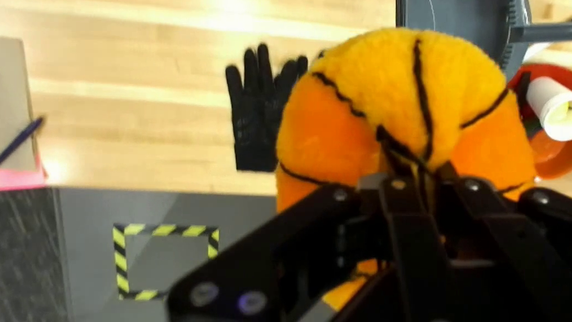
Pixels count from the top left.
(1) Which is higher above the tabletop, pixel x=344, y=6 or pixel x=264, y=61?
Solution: Pixel x=264, y=61
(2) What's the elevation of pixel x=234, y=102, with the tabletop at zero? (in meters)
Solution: 0.019 metres
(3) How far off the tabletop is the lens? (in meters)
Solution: 0.671 metres
